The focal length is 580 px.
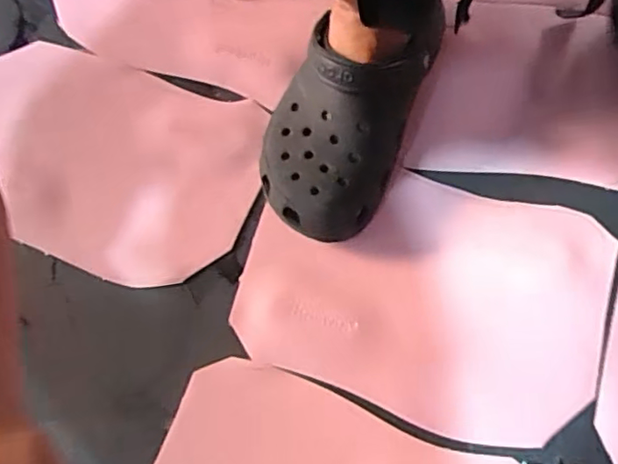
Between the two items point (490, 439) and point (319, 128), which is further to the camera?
point (319, 128)

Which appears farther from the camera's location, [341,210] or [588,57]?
[588,57]

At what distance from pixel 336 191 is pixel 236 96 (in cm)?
15.2

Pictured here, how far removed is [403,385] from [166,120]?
0.296m

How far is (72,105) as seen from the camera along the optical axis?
0.496 m

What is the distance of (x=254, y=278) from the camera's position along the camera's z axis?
1.472 feet

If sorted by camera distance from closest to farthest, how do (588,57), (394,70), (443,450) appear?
(443,450) → (394,70) → (588,57)

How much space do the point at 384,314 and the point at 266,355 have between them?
0.299 ft

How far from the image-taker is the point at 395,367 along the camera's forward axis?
1.339 ft

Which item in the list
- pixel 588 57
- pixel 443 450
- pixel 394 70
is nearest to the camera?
pixel 443 450

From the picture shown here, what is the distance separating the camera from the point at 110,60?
0.519m

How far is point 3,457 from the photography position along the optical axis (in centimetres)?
13.0

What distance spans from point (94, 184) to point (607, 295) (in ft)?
1.315

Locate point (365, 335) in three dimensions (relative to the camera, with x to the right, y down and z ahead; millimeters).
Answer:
(41, 75, 420)

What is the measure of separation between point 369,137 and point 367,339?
0.491ft

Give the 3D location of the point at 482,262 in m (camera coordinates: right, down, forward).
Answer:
(0.132, 0.023, 0.431)

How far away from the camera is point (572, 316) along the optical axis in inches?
15.86

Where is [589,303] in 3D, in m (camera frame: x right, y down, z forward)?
(0.202, 0.052, 0.403)

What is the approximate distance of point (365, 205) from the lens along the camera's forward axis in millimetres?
442

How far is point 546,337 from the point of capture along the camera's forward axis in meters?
0.402

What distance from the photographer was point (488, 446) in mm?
386

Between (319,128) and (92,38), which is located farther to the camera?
(92,38)
